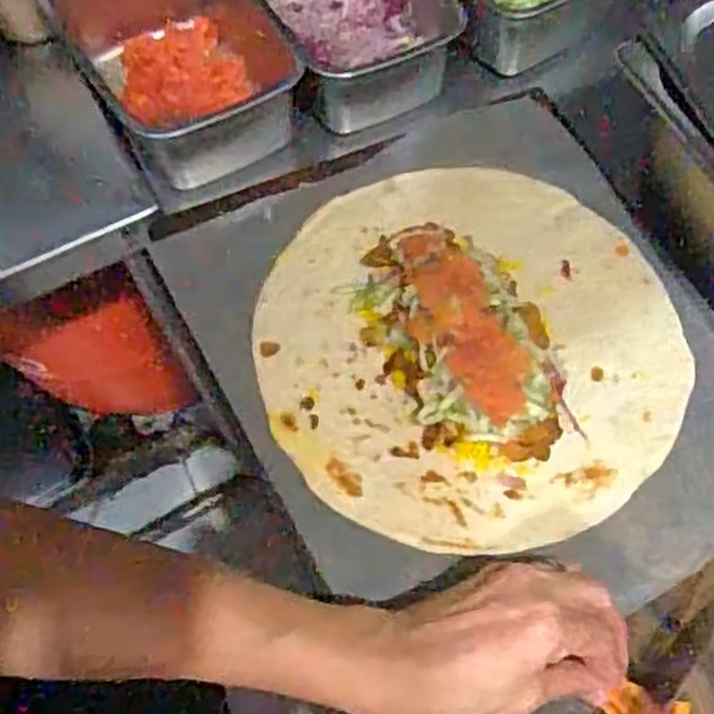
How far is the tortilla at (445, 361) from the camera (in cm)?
49.5
